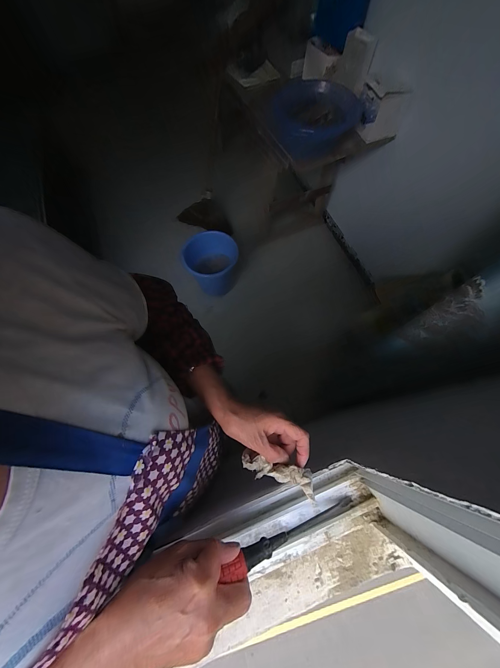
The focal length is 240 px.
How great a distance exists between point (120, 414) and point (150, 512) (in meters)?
0.100

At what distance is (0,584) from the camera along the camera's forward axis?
136 mm

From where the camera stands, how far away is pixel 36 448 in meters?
0.143

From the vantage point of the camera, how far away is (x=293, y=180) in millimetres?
1182

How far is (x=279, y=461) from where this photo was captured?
0.303 m

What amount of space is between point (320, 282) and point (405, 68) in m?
0.992

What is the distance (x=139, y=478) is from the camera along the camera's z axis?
19.1 centimetres

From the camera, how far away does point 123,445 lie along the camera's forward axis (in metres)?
0.185

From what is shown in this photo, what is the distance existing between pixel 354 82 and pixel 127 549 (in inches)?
58.71

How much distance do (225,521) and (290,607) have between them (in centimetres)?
12.3

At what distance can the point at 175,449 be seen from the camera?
0.227m

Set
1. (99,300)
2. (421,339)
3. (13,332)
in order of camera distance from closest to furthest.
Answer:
(13,332)
(99,300)
(421,339)

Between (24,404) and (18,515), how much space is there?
0.063m

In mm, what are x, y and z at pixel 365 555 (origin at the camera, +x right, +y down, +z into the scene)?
(144, 274, 295)

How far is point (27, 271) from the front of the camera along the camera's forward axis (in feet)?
0.520

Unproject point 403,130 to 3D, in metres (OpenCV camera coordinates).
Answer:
(0.715, -0.944, 1.108)

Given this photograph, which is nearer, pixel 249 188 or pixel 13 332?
pixel 13 332

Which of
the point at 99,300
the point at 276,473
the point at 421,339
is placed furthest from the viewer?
the point at 421,339

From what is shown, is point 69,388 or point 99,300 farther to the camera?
point 99,300

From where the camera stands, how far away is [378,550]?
0.973 feet

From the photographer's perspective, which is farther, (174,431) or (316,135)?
(316,135)

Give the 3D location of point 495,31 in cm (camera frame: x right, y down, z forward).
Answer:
(82.2, -101.1, 79.8)

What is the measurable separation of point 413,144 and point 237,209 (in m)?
0.955
